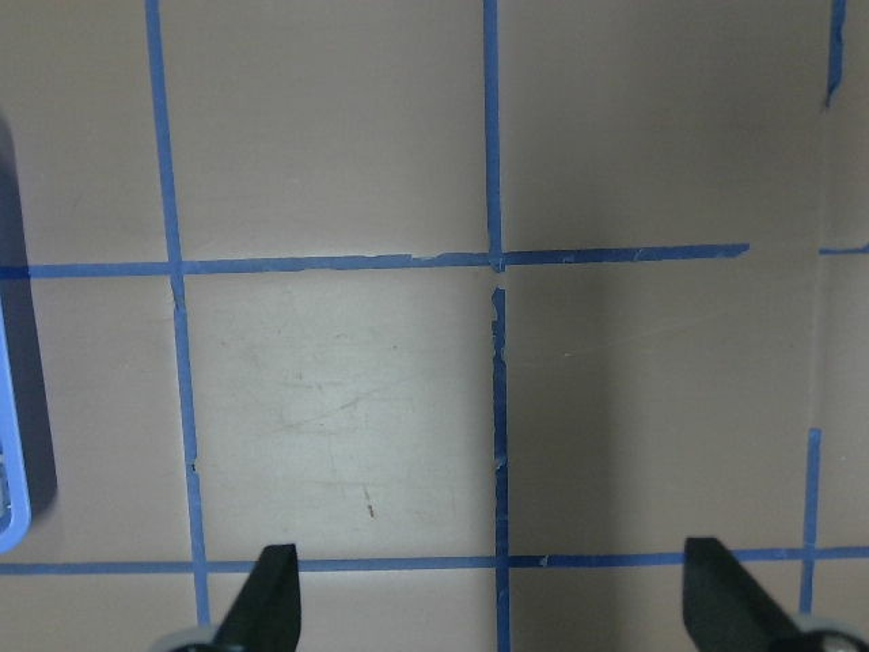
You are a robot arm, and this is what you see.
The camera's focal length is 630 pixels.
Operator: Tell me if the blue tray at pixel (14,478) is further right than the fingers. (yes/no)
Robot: No.
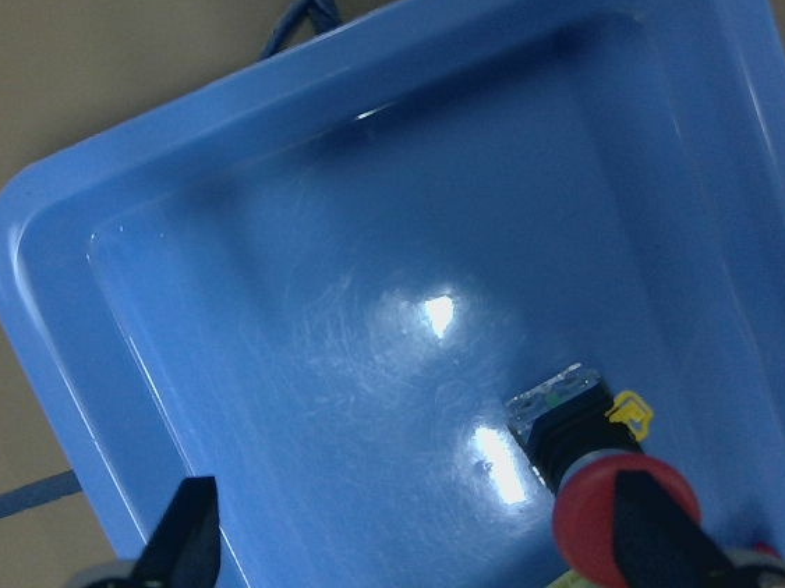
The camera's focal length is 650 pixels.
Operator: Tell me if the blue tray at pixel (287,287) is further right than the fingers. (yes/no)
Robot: No.
